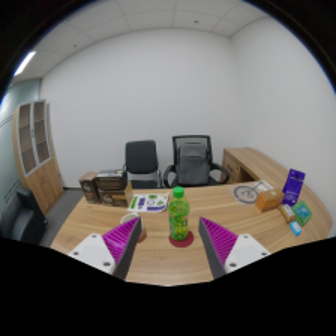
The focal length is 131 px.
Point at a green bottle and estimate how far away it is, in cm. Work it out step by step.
Location: (179, 219)
Edges: (168, 213), (188, 213)
Span in pixels = 188 - 168 = 20 px
Real span ≈ 5.6 cm
Depth = focal length × real span / span in pixels = 131 × 5.6 / 20 = 36.7 cm
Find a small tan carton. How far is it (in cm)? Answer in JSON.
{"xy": [267, 197], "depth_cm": 44.3}
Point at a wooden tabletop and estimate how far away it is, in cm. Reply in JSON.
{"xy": [90, 223], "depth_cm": 47.1}
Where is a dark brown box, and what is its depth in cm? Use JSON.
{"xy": [105, 186], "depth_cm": 54.1}
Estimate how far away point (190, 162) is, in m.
1.248
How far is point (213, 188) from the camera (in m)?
0.696
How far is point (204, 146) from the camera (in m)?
1.292
